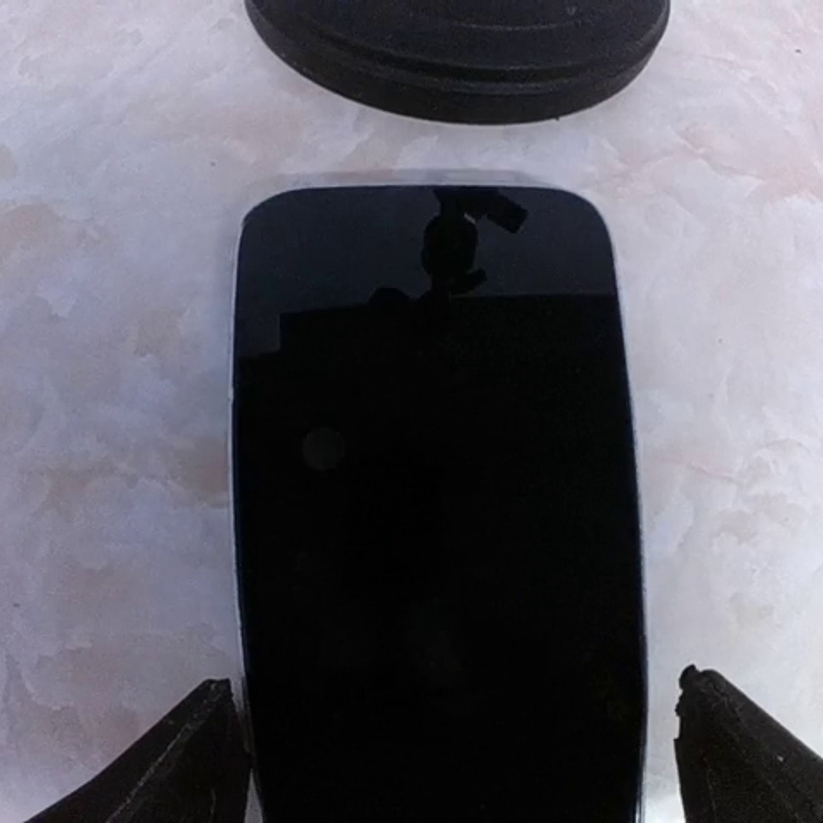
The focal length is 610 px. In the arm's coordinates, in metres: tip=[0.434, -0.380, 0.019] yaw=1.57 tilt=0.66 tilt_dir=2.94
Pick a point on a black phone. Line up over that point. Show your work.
Black phone: at (434, 515)
Spot straight below the gripper: (459, 711)
Offset right in the image: about -0.003 m
Offset up in the image: about 0.034 m
Image right, in the arm's axes = (cos(yaw), sin(yaw)) = (cos(1.57), sin(1.57)) = (0.001, 1.000)
Image up, in the arm's axes = (-sin(yaw), cos(yaw)) = (-1.000, 0.001)
Move = offset right * image right + offset up * image up = -0.003 * (0.001, 1.000) + 0.034 * (-1.000, 0.001) = (-0.034, -0.003) m
Goal = tip + move = (0.434, -0.380) + (-0.034, -0.003) = (0.400, -0.383) m
Distance to move = sqrt((-0.034)^2 + (-0.003)^2) = 0.034 m
Lined up before moving (within 0.02 m)? 0.034 >= 0.02, so no
